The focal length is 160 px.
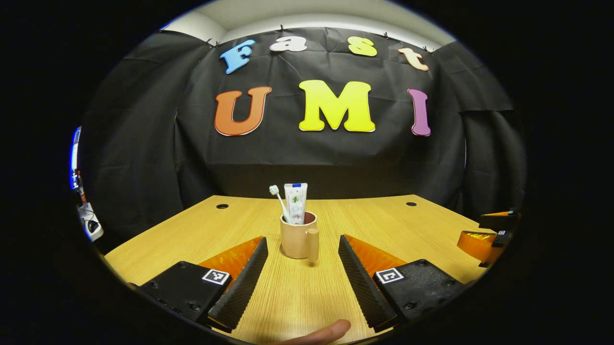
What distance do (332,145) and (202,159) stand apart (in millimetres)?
603

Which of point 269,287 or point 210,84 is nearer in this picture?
point 269,287

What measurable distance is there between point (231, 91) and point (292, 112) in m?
0.345

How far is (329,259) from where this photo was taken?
0.264 m

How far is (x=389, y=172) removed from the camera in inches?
25.52

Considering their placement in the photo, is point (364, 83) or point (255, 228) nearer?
point (255, 228)

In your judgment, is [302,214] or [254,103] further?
[254,103]

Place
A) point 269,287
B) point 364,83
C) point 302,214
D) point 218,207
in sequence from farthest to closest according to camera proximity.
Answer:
point 364,83 > point 218,207 > point 302,214 > point 269,287

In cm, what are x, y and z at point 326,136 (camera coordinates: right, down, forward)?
(9.6, -18.9, 63.4)

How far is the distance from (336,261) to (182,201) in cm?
77.0

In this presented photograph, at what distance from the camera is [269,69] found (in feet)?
1.959

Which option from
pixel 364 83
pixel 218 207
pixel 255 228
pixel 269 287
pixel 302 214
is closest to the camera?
pixel 269 287

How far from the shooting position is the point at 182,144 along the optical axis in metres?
0.576

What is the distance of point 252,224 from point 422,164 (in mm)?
828

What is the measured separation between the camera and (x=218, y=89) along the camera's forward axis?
584 millimetres

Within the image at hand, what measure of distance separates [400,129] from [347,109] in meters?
0.281

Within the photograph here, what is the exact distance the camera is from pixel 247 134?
0.620 m

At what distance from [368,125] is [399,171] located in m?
0.293

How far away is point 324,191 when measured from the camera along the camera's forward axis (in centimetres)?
66.9

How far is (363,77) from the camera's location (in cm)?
58.0

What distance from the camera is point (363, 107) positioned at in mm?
602

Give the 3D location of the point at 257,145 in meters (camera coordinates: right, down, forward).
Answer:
(-0.198, -0.145, 0.627)

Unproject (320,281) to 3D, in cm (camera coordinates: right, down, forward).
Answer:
(2.8, 20.4, 20.0)
